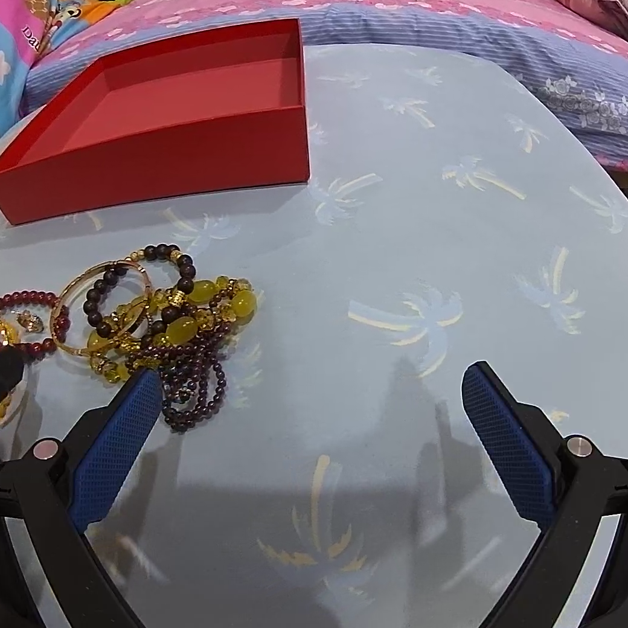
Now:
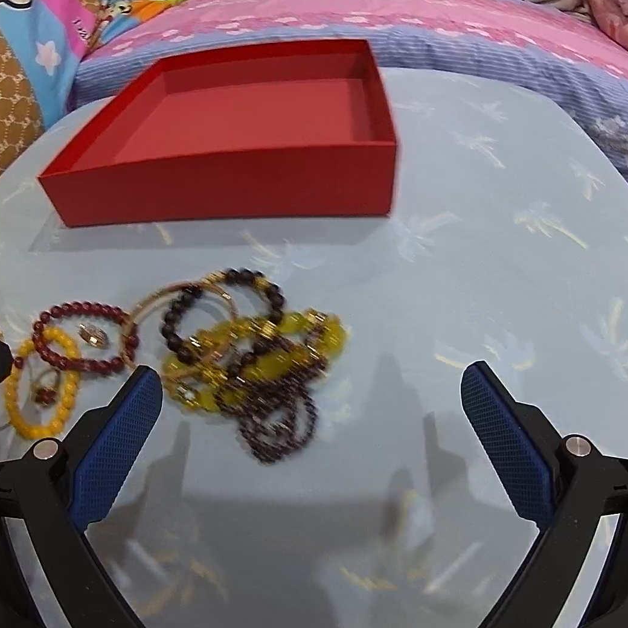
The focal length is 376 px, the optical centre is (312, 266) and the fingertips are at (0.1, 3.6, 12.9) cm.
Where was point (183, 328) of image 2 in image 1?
[106, 306]
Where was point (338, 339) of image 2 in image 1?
[246, 303]
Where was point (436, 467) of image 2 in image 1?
[354, 430]
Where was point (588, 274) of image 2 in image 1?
[526, 225]
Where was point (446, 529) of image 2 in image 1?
[368, 499]
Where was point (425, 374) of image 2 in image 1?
[338, 333]
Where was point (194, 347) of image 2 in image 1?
[113, 322]
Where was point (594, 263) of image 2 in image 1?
[534, 216]
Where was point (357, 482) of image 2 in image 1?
[270, 449]
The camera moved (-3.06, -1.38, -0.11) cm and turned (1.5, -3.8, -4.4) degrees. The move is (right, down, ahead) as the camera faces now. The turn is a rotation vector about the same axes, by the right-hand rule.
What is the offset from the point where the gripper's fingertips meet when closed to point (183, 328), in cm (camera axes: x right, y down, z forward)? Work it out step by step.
Match in image 1: (106, 306)
Lens distortion: too large to triangulate
Depth ≈ 18.1 cm
Right of the camera ≈ -6.5 cm
Down from the camera ≈ 3.2 cm
From the fingertips = (right, down, depth) − fingertips = (-6.5, 3.2, 18.1) − (0.1, 3.6, 12.9) = (-6.6, -0.4, 5.2) cm
Would the fingertips close on that exact spot? no
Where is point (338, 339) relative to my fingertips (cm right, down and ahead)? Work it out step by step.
Match in image 1: (246, 303)
Lens distortion: small
Without the rotation = (246, 303) rotated by (-1.5, 3.8, 4.4) degrees = (268, 308)
Disparity in x = 268 − 338 = -70 px
Pixels from centre = 268 − 312 = -44 px
Depth = (focal length × move right − pixels from centre × move ahead) ÷ disparity = (376 × (-3.06) − (-44) × (-0.11)) ÷ (-70) = (-1150.56 − 4.84) ÷ (-70) = -1155.4 ÷ (-70) = 16.5 cm
Right of the camera = (x − centre x) × depth ÷ focal length = (338 − 312) × 16.5 ÷ 376 = 1.1 cm
Down from the camera = (y − centre y) × depth ÷ focal length = (339 − 266) × 16.5 ÷ 376 = 3.2 cm
From the fingertips = (right, down, depth) − fingertips = (1.1, 3.2, 16.5) − (0.1, 3.6, 12.9) = (1.0, -0.4, 3.6) cm
Would the fingertips close on that exact spot? no
